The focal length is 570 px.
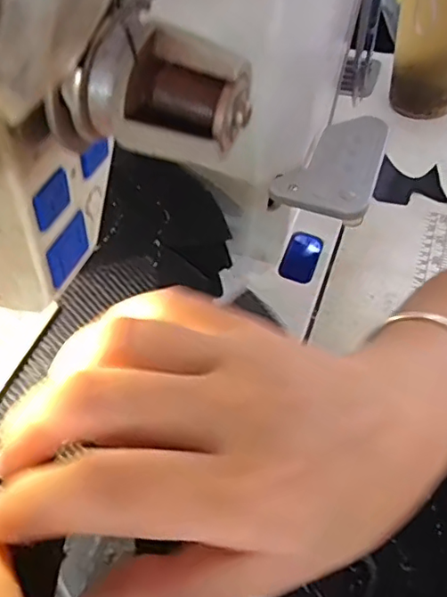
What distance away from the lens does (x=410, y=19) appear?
0.49 m

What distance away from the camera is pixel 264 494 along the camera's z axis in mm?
151

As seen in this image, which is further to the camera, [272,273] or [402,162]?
[402,162]

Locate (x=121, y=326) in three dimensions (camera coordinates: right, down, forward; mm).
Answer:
(-29, 8, 165)

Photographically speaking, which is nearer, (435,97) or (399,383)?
(399,383)

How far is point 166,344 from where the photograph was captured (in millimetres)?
168

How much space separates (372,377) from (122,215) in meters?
0.22

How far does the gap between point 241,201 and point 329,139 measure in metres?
0.08

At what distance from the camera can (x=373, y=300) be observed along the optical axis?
444 millimetres

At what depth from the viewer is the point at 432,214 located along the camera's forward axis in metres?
0.49

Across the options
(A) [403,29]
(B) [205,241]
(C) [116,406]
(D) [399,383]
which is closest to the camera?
(C) [116,406]

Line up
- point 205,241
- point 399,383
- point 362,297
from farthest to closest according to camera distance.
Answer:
point 362,297, point 205,241, point 399,383

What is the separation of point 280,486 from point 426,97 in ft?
1.66

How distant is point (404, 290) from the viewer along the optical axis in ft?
1.47

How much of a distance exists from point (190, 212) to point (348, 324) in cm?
15.2

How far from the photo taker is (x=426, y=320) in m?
0.26

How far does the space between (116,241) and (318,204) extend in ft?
0.45

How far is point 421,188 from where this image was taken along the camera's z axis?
1.661ft

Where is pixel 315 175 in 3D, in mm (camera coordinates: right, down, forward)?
(64, -86, 390)

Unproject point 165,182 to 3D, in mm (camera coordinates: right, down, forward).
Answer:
(-39, -78, 376)

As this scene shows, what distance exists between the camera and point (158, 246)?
0.35 metres

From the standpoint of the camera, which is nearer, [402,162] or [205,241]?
[205,241]

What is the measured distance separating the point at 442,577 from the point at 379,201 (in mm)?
305
